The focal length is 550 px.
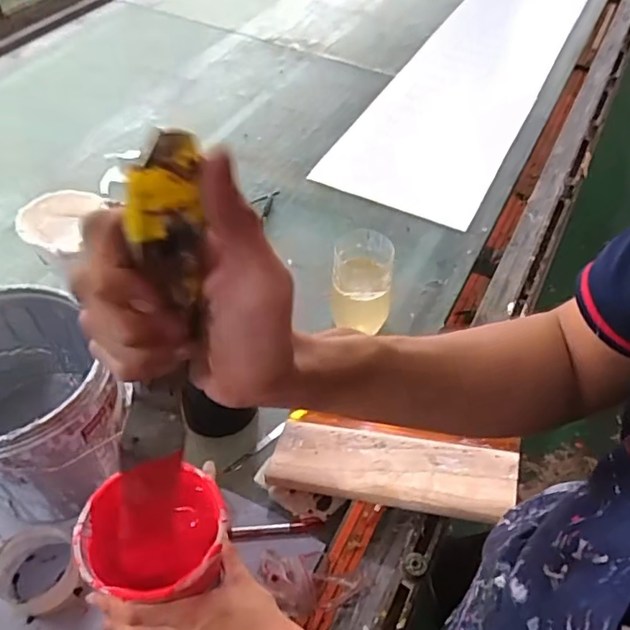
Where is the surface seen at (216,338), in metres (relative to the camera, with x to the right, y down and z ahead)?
(-0.042, 0.012, 0.245)

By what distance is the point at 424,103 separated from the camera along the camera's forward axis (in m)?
1.49

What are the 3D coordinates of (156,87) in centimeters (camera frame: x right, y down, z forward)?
(-36.9, -52.7, 142.5)

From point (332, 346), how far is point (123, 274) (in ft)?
0.36

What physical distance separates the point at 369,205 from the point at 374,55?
1.969ft

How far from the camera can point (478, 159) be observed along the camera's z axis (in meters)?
1.76

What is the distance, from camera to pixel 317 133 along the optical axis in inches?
48.79

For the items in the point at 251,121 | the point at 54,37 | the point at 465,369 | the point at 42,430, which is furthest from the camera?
the point at 54,37

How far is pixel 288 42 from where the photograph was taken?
1527 mm

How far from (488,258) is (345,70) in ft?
2.22

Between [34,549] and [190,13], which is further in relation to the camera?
[190,13]

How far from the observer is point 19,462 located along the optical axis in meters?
0.51

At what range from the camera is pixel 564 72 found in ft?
4.48

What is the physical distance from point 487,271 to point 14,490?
2.675ft

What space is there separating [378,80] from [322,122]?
0.21m

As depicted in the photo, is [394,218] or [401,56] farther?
[401,56]

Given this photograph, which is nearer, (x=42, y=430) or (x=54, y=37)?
(x=42, y=430)

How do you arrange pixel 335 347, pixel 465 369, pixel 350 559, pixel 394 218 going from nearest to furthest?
1. pixel 335 347
2. pixel 465 369
3. pixel 350 559
4. pixel 394 218

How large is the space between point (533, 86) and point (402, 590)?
1.82 metres

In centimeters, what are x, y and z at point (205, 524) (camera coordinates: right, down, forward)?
(-9.6, 18.7, 48.0)

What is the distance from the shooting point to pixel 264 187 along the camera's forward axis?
3.644 feet

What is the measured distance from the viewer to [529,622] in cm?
29.8

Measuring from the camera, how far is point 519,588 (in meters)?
0.32
